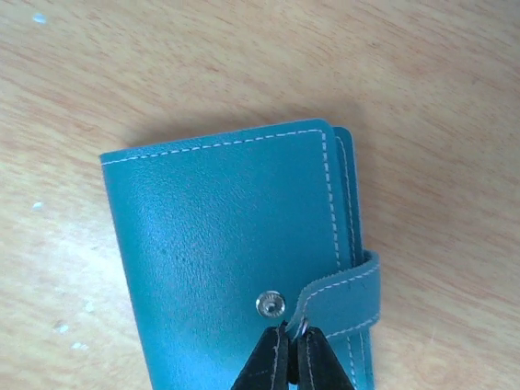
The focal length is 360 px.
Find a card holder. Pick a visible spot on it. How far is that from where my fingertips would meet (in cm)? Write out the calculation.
Where the fingertips would meet: pixel (292, 346), depth ~ 9.5 cm
Card holder: pixel (232, 218), depth ~ 10.3 cm
Ahead = object depth - fingertip depth = 10.3 - 9.5 = 0.8 cm
Right of the fingertips ~ -1.7 cm
Down from the fingertips ~ -3.4 cm
Distance = sqrt(ahead**2 + right**2 + down**2) = sqrt(0.8**2 + (-1.7)**2 + (-3.4)**2) = 3.9 cm
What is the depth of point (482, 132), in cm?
12.1
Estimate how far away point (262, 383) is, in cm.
6.4
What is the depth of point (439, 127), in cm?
12.1
